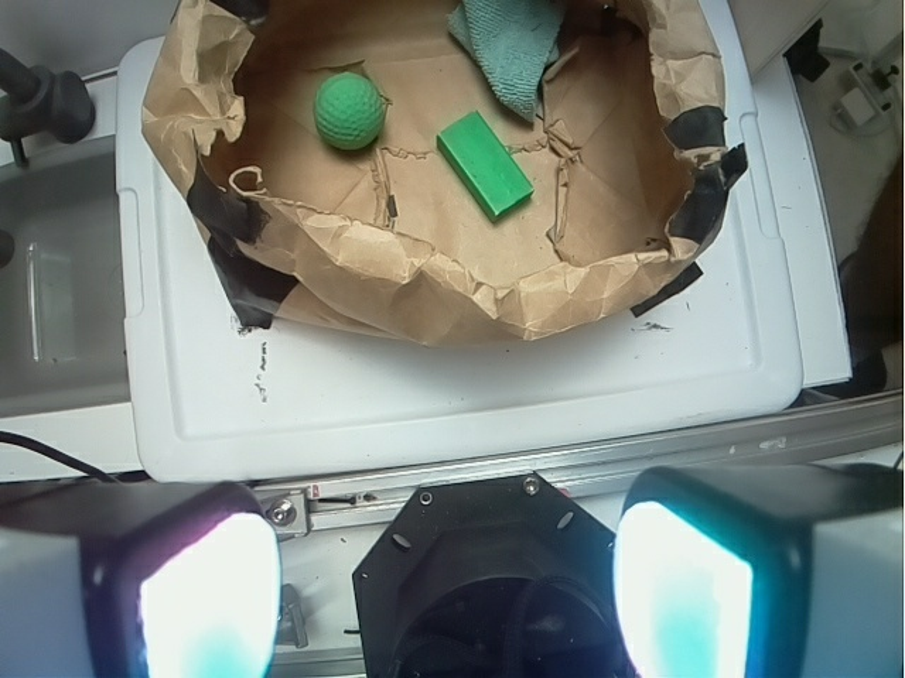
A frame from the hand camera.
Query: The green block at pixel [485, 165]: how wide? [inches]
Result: roughly 1.3 in
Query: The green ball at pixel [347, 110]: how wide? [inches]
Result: roughly 1.6 in
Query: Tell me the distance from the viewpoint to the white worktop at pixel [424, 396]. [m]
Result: roughly 0.279 m
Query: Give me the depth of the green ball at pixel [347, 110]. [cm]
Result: roughly 25.7 cm
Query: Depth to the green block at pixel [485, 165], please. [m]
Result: roughly 0.274 m
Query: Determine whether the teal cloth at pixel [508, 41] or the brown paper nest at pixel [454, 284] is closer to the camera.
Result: the brown paper nest
